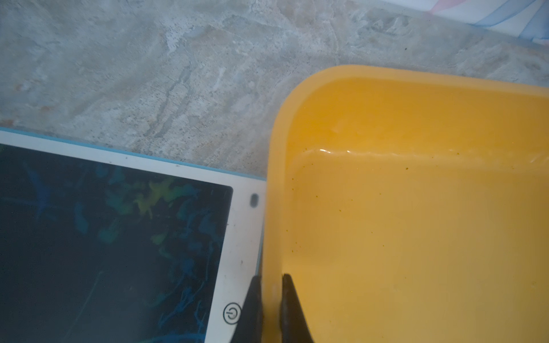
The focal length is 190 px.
Query: If you measured from the camera, how much farther would point (495, 161) be than point (141, 294)? Tell me briefly.
Result: Looks like 4.4 centimetres.
Query: If you measured from the camera, how much farther would point (458, 205) be than point (72, 307)? Tell me briefly.
Result: Looks like 4.0 centimetres.
Query: Measure how far point (458, 205) and point (495, 161) are from each other. Tell me briefly.
Result: Straight line: 5.7 centimetres.
Query: Report the depth value at point (210, 122). Tell me briefly.
Result: The depth is 16.2 centimetres.
